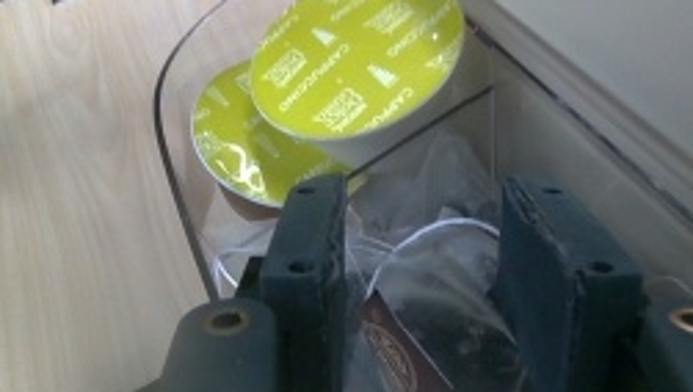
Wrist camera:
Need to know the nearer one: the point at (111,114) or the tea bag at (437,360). tea bag at (437,360)
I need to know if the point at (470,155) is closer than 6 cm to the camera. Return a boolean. False
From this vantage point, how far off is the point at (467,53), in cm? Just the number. 12.9
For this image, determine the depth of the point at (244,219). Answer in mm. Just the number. 149
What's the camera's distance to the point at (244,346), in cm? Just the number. 6.7
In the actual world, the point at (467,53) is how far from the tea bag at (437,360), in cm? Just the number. 6.7
